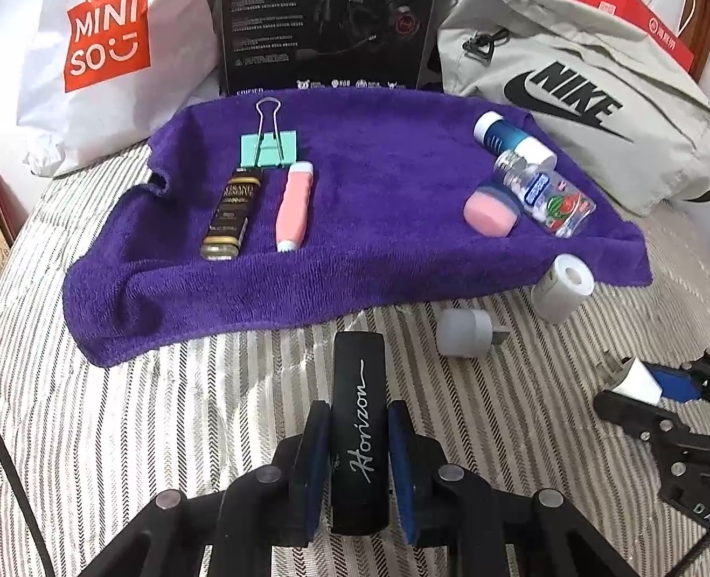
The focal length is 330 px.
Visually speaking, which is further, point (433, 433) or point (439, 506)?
point (433, 433)

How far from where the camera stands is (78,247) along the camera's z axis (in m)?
0.18

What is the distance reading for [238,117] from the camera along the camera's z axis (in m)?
0.25

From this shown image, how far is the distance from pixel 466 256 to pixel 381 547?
0.433ft

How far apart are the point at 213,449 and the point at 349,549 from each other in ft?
0.23

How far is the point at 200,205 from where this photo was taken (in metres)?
0.20

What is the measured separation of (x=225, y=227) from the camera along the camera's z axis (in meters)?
0.18

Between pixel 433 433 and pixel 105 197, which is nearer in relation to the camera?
pixel 433 433

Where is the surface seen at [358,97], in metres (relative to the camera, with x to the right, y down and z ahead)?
(0.003, -0.174, 0.265)

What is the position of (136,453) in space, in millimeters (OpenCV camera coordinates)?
(-101, 72, 112)

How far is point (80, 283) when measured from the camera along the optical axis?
110mm

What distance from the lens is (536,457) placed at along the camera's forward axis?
0.12 m

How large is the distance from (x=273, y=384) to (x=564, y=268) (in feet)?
0.54

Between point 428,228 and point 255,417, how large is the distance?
0.14 metres

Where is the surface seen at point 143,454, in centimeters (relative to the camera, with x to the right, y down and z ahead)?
(-9.7, 7.2, 11.2)

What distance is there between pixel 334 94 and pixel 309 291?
21.1cm

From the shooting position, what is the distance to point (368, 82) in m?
0.32

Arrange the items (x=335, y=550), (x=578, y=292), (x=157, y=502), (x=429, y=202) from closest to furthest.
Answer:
(x=157, y=502)
(x=335, y=550)
(x=578, y=292)
(x=429, y=202)

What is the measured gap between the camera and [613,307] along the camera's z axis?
0.601 ft

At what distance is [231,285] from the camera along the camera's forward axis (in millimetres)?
133

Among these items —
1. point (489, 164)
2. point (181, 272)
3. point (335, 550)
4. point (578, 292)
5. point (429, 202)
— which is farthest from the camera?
point (489, 164)

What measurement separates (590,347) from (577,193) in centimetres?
10.7

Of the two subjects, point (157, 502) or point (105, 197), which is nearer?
point (157, 502)
